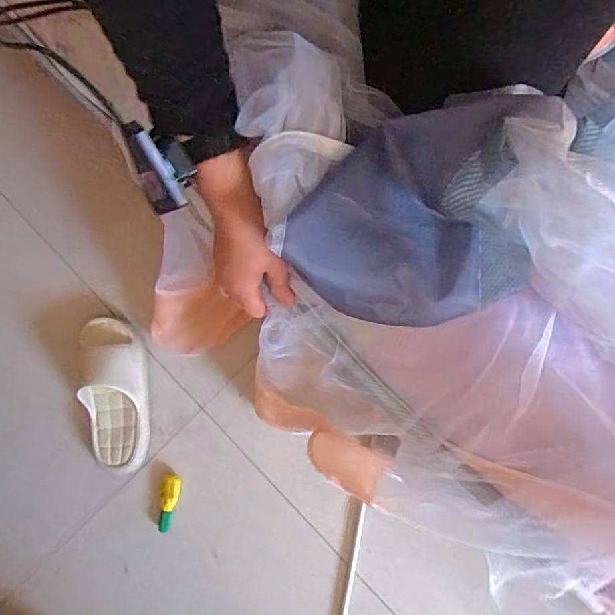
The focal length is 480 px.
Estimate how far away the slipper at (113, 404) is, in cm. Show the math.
Opposite edges: (108, 316), (118, 472)
Actual size across the line of sight ≈ 28.4 cm
Size in pixels = sqrt((118 - 108)^2 + (472 - 316)^2) = 156 px
Distance = focal length * actual size / size in pixels = 480 * 28.4 / 156 = 87.4 cm
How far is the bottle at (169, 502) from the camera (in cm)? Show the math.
Opposite edges: (173, 472), (164, 533)
Actual size across the line of sight ≈ 10.9 cm
Size in pixels = sqrt((173 - 164)^2 + (533 - 472)^2) = 62 px
Distance = focal length * actual size / size in pixels = 480 * 10.9 / 62 = 84.4 cm
